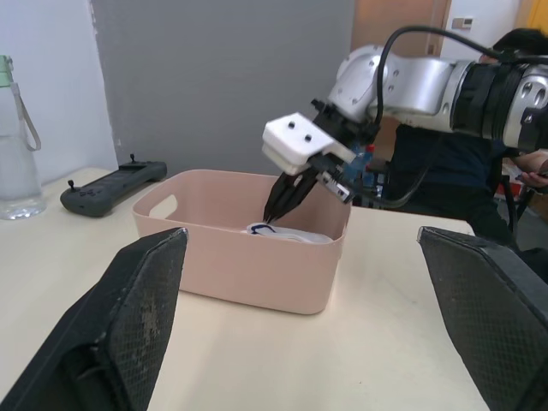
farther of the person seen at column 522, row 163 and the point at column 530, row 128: person seen at column 522, row 163
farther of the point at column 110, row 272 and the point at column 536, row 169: point at column 536, row 169
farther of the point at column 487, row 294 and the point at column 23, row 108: point at column 23, row 108
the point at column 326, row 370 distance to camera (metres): 0.30
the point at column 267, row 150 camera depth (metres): 0.31
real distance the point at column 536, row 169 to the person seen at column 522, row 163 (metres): 0.04
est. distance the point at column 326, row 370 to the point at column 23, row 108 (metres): 0.57
